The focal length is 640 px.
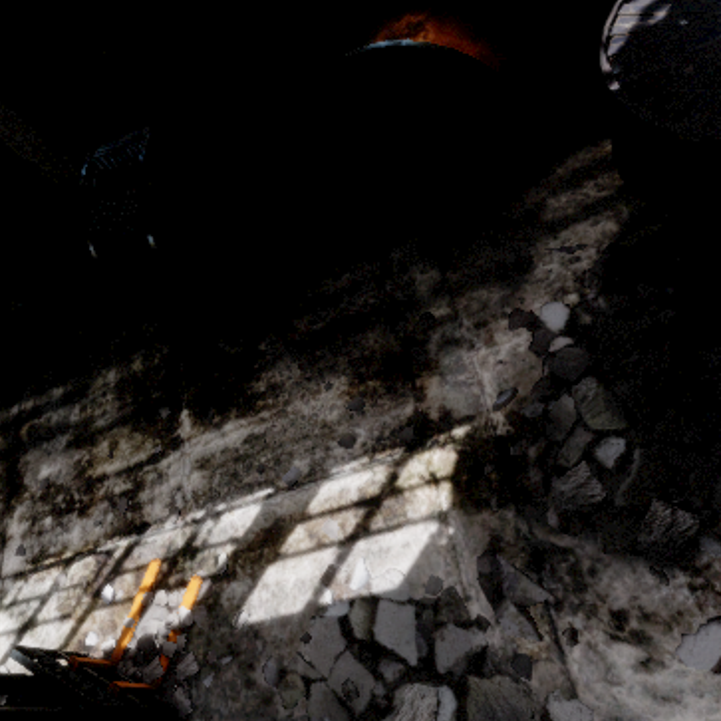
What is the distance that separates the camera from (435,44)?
517 cm

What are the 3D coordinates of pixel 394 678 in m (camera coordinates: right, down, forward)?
(0.24, 2.52, 4.98)

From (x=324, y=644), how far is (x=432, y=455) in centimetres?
188

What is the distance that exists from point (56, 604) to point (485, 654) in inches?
186

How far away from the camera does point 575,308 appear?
587 centimetres

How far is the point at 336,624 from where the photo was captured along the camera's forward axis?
17.7 ft

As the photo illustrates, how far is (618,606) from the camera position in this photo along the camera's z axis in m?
4.69

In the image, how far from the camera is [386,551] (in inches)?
217

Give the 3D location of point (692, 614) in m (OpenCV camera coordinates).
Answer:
(2.21, 1.74, 4.51)

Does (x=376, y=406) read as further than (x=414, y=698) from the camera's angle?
Yes

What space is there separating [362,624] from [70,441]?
4.63 meters

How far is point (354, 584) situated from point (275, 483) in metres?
1.34

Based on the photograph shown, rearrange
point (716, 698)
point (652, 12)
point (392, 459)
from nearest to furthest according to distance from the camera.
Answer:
1. point (716, 698)
2. point (652, 12)
3. point (392, 459)

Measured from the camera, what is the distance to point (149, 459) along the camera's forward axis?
7089 millimetres

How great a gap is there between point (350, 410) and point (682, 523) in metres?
2.94

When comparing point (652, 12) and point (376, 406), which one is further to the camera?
point (376, 406)

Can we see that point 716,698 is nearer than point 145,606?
Yes

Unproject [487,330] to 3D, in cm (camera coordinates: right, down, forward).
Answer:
(115, -26, 613)

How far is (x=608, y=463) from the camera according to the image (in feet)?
16.0

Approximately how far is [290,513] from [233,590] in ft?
3.02

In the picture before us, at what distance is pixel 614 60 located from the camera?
15.3 feet

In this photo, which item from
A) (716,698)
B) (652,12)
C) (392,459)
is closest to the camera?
(716,698)

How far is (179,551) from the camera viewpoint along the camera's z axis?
636 centimetres
